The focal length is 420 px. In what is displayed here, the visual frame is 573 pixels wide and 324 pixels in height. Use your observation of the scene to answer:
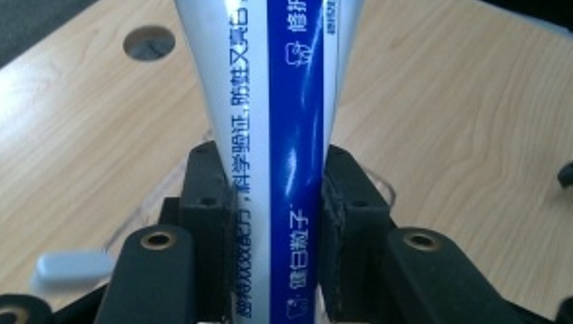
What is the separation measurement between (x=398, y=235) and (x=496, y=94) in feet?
1.17

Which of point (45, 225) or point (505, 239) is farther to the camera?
point (505, 239)

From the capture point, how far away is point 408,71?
1.306ft

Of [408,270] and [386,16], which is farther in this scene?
[386,16]

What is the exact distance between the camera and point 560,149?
1.200 ft

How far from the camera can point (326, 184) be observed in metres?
0.09

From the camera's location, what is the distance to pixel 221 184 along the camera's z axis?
0.09 metres

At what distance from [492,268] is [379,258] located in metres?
0.26

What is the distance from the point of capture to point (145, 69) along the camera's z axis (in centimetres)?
37.2

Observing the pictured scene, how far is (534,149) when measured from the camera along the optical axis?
36.3cm

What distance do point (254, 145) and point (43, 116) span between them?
318 mm

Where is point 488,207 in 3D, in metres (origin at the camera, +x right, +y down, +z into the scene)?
(0.148, 0.034, 0.328)

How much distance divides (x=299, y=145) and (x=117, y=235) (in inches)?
9.41

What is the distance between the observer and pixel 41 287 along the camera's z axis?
0.26 meters

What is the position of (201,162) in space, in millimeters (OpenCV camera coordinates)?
(-20, 0, 97)

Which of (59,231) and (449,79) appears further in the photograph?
(449,79)

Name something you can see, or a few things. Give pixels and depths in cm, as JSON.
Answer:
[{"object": "blue-and-white toothpaste tube", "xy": [279, 96], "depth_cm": 8.7}]

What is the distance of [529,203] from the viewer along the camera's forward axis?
334 millimetres
